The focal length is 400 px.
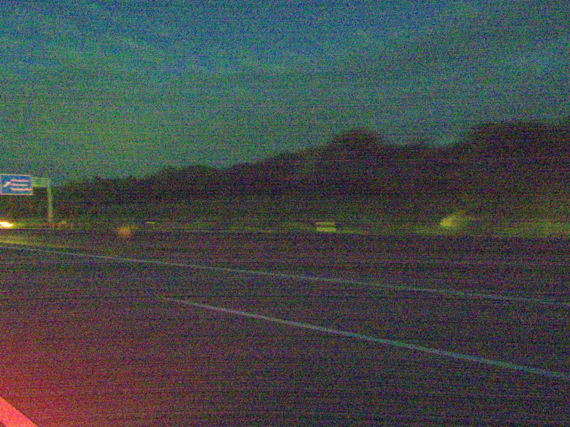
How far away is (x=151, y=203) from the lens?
67724 mm

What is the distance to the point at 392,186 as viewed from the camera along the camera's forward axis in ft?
113

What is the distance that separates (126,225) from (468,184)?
146 feet

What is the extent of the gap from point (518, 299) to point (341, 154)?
35657 mm

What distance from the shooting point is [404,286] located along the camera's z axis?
8386 mm

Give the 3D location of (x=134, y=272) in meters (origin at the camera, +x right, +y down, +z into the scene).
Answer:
(-4.34, 1.64, 11.06)

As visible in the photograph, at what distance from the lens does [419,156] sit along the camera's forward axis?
35891 mm

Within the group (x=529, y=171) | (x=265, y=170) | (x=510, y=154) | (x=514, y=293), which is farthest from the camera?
(x=265, y=170)

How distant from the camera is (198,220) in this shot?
46.7 metres

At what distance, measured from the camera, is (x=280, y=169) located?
47.3 metres

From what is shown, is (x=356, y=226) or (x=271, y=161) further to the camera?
(x=271, y=161)

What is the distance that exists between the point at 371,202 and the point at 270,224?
32.4 ft

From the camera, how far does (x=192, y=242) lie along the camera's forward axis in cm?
1456

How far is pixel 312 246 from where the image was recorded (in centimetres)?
1151

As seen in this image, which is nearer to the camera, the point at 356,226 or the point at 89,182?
the point at 356,226

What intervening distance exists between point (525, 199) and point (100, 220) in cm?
5749

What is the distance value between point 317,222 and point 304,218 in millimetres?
2028

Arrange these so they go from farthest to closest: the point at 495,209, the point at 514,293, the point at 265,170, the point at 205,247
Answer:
the point at 265,170 → the point at 495,209 → the point at 205,247 → the point at 514,293

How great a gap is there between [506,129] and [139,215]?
46608 millimetres

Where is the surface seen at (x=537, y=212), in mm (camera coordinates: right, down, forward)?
(16109, -70, 27290)

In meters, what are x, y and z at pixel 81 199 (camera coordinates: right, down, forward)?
(-39.34, -2.68, 72.99)

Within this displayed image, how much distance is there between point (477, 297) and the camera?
23.8ft

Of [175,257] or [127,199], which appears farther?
[127,199]
